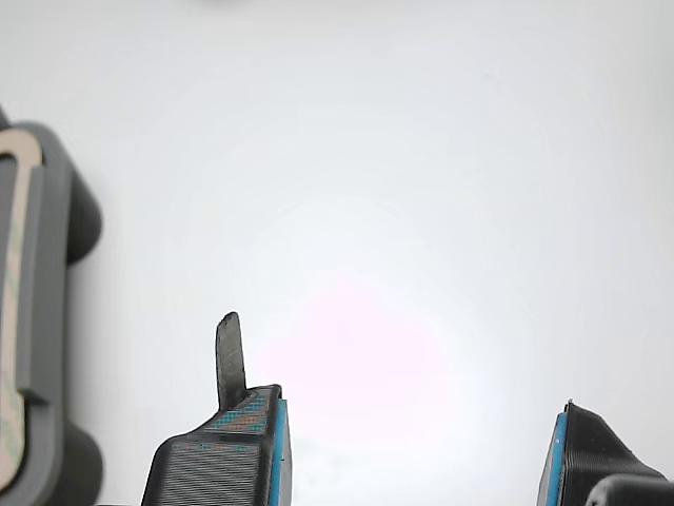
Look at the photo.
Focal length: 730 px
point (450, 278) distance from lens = 303 millimetres.
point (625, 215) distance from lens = 312 millimetres.
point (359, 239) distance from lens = 313 millimetres.
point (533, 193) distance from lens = 319 millimetres.
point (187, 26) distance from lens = 371 millimetres.
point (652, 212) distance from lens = 313 millimetres.
